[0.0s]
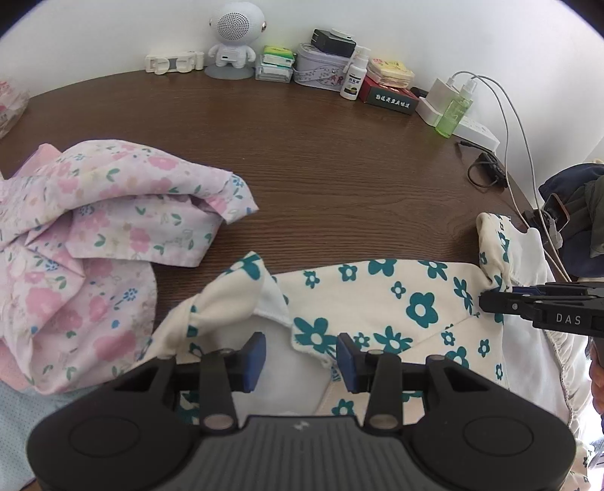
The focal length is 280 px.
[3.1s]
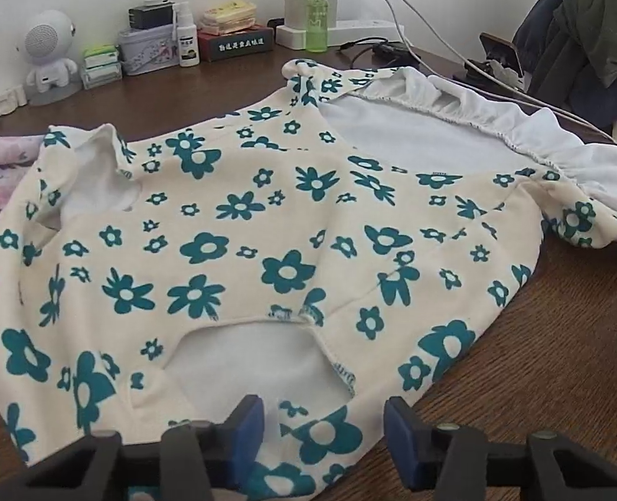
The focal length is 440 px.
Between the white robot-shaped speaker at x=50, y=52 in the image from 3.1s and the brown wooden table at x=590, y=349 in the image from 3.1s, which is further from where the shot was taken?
white robot-shaped speaker
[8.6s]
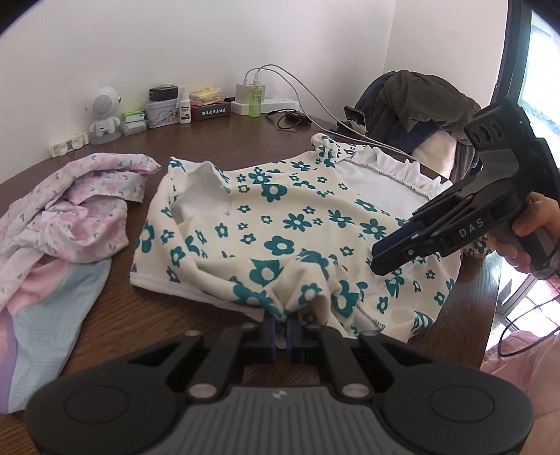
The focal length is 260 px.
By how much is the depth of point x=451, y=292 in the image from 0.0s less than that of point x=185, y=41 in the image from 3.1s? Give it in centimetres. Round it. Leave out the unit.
32
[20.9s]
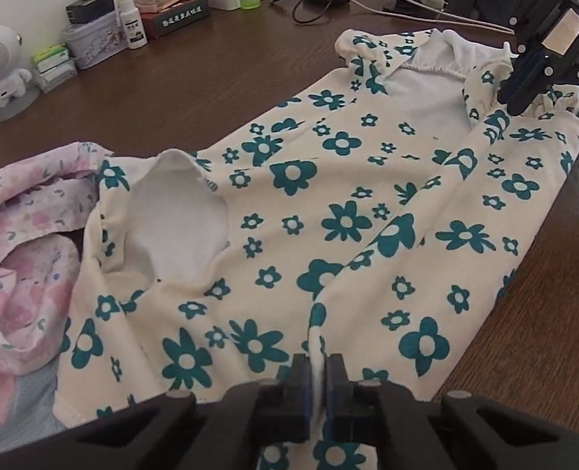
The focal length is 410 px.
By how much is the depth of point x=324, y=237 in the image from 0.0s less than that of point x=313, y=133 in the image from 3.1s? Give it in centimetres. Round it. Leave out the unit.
12
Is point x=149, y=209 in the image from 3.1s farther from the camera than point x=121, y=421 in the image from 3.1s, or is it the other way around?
point x=149, y=209 in the image from 3.1s
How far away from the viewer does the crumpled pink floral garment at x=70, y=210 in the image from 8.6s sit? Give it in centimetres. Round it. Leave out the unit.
20
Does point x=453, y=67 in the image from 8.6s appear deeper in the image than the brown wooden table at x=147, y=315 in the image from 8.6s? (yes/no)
Yes
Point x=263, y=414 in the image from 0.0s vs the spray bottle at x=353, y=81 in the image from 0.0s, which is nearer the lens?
point x=263, y=414 in the image from 0.0s
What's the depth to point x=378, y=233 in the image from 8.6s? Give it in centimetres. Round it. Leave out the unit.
29
